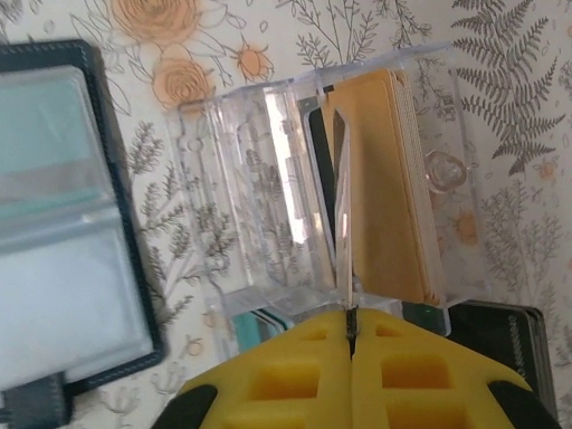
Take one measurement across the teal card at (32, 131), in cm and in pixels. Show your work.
Real size ≈ 5.8 cm
Edge pixels: (22, 73), (47, 209)
Apparent size = √((47 − 22)² + (209 − 73)²) = 138 px
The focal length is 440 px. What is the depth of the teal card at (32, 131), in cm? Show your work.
Depth = focal length × real size / apparent size = 440 × 5.8 / 138 = 18.5 cm
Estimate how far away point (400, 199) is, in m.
0.16
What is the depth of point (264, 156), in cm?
23.5
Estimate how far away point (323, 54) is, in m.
0.25
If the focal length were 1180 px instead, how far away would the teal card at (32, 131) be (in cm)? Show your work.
Depth = focal length × real size / apparent size = 1180 × 5.8 / 138 = 49.6 cm
